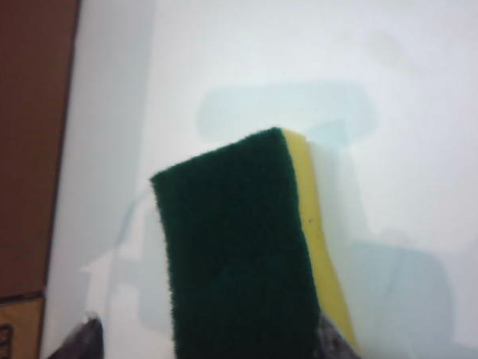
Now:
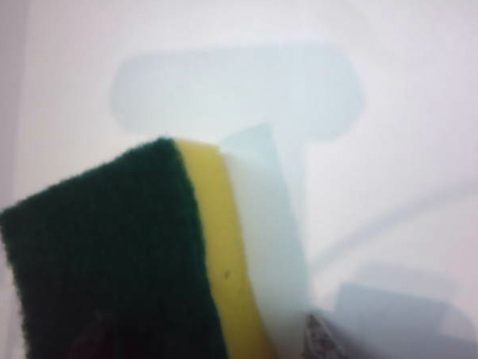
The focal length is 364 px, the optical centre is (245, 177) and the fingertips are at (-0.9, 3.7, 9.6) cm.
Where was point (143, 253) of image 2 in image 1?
[256, 200]
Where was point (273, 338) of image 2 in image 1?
[337, 273]
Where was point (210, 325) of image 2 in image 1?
[301, 248]
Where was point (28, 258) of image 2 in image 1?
[172, 204]
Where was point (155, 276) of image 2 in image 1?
[264, 214]
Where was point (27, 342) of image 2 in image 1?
[169, 260]
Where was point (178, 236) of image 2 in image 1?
[281, 189]
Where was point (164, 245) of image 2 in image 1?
[271, 195]
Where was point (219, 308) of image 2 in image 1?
[306, 239]
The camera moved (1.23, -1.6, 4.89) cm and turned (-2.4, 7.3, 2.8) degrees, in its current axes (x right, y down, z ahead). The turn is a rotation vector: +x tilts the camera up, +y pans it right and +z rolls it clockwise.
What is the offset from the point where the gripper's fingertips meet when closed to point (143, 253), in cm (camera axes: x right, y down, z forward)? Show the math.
In image 1: (256, 200)
Lens distortion: small
With the camera's turn undone = (256, 200) rotated by (2.4, -7.3, -2.8) degrees = (210, 185)
Disparity in y = 185 - 253 = -68 px
Pixels from centre = 185 - 177 = 8 px
Depth = (focal length × move down - pixels from centre × move ahead) / disparity = (364 × (-1.6) - 8 × 4.89) / (-68) = (-582.4 - 39.12) / (-68) = -621.52 / (-68) = 9.1 cm
Right of the camera = (x - centre x) × depth / focal length = (143 - 245) × 9.1 / 364 = -2.5 cm
Down from the camera = (y - centre y) × depth / focal length = (253 - 177) × 9.1 / 364 = 1.9 cm
Offset = (right, down, depth) - fingertips = (-2.5, 1.9, 9.1) - (-0.9, 3.7, 9.6) = (-1.6, -1.8, -0.5) cm
Between the fingers? maybe
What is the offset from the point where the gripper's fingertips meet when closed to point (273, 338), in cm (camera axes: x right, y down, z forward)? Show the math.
In image 1: (337, 273)
Lens distortion: small
With the camera's turn undone = (337, 273) rotated by (2.4, -7.3, -2.8) degrees = (292, 251)
Disparity in y = 251 - 338 = -87 px
Pixels from centre = 251 - 177 = 74 px
Depth = (focal length × move down - pixels from centre × move ahead) / disparity = (364 × (-1.6) - 74 × 4.89) / (-87) = (-582.4 - 361.86) / (-87) = -944.26 / (-87) = 10.9 cm
Right of the camera = (x - centre x) × depth / focal length = (273 - 245) × 10.9 / 364 = 0.8 cm
Down from the camera = (y - centre y) × depth / focal length = (338 - 177) × 10.9 / 364 = 4.8 cm
Offset = (right, down, depth) - fingertips = (0.8, 4.8, 10.9) - (-0.9, 3.7, 9.6) = (1.7, 1.1, 1.3) cm
Between the fingers? maybe
